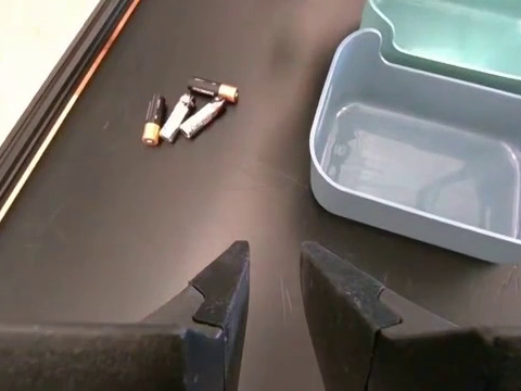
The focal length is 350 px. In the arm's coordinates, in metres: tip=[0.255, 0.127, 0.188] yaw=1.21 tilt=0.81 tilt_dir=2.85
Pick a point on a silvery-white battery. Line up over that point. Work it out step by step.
Silvery-white battery: pixel (186, 103)
Spot straight below the gripper: (274, 326)
Gap right in the picture: about -0.074 m
Gap up in the picture: about 0.196 m
Picture right, in the arm's axes = (cos(yaw), sin(yaw)) = (cos(1.21), sin(1.21)) = (0.353, 0.936)
Picture up, in the arm's axes = (-sin(yaw), cos(yaw)) = (-0.936, 0.353)
Move = gap right * picture right + gap up * picture up = -0.074 * (0.353, 0.936) + 0.196 * (-0.936, 0.353) = (-0.210, 0.000) m
Goal = tip + move = (0.255, 0.127) + (-0.210, 0.000) = (0.045, 0.127) m
Length of the move = sqrt((-0.210)^2 + 0.000^2) = 0.210 m
Already lined up (within 0.02 m)? 0.210 >= 0.02, so no
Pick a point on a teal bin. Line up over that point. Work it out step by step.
Teal bin: pixel (506, 45)
Spot straight below the gripper: (274, 326)
Gap right in the picture: about 0.256 m
Gap up in the picture: about 0.275 m
Picture right, in the arm's axes = (cos(yaw), sin(yaw)) = (cos(1.21), sin(1.21)) = (0.353, 0.936)
Picture up, in the arm's axes = (-sin(yaw), cos(yaw)) = (-0.936, 0.353)
Move = gap right * picture right + gap up * picture up = 0.256 * (0.353, 0.936) + 0.275 * (-0.936, 0.353) = (-0.167, 0.337) m
Goal = tip + move = (0.255, 0.127) + (-0.167, 0.337) = (0.088, 0.464) m
Length of the move = sqrt((-0.167)^2 + 0.337^2) = 0.376 m
Already lined up (within 0.02 m)? 0.376 >= 0.02, so no
